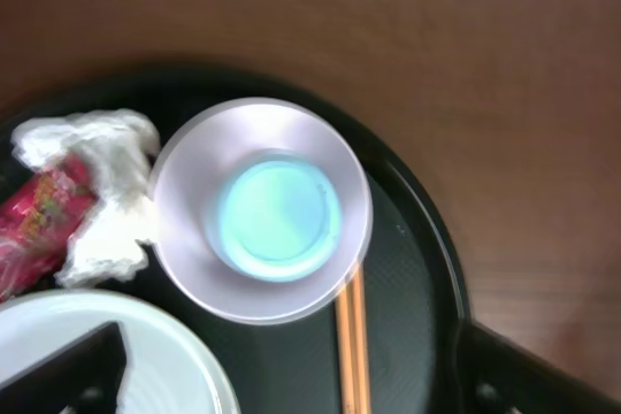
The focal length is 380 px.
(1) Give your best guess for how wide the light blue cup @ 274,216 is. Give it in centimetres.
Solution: About 6 centimetres
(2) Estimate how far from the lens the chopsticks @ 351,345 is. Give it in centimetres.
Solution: About 25 centimetres
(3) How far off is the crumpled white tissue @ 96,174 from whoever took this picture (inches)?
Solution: About 8 inches
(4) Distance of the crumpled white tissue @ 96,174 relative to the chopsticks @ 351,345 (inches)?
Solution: About 8 inches
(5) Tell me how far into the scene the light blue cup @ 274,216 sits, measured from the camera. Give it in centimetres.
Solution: About 16 centimetres
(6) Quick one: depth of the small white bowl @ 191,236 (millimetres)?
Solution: About 209 millimetres
